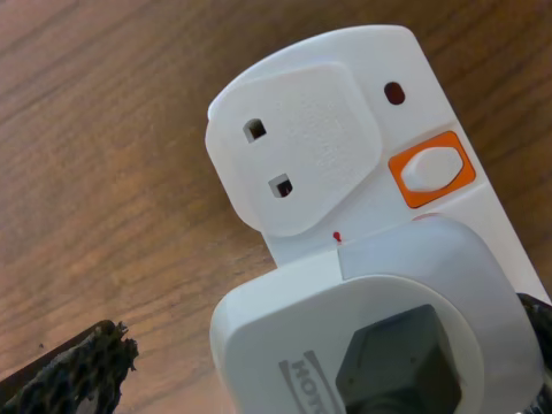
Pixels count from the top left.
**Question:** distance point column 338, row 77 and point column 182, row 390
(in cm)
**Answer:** That's roughly 13.5 centimeters.

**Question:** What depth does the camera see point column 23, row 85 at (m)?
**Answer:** The camera is 0.171 meters from point column 23, row 85.

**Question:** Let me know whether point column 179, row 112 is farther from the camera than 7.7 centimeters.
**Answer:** Yes

